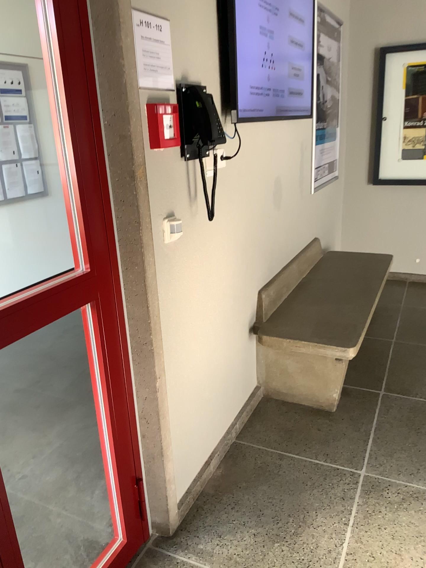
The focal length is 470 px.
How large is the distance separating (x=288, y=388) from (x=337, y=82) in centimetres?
254

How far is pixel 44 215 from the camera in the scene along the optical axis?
474cm

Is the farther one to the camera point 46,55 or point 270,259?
point 270,259

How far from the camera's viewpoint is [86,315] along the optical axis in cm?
140

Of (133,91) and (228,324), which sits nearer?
(133,91)

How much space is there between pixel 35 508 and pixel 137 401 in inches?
31.4

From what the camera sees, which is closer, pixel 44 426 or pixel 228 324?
pixel 228 324

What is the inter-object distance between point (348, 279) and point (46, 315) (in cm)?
232

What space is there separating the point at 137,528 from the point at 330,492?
0.81m

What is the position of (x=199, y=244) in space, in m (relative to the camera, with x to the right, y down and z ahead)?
(-0.06, -0.15, 1.91)

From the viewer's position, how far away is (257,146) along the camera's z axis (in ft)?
7.91

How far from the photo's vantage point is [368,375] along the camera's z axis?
9.31 feet

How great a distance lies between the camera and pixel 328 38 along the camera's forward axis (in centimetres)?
359

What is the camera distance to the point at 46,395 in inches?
111

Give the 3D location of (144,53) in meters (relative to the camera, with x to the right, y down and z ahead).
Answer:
(-0.21, -0.69, 1.42)

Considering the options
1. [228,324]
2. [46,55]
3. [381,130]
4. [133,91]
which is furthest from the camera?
[381,130]

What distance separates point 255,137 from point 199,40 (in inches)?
27.7

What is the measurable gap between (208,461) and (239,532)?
0.40 m

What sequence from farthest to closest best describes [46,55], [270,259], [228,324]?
[270,259]
[228,324]
[46,55]

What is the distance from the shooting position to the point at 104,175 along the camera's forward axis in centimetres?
139

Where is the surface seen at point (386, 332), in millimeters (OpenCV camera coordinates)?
(1223, 359, 3371)

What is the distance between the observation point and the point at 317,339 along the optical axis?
7.66ft

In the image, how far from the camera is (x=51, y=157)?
15.2ft
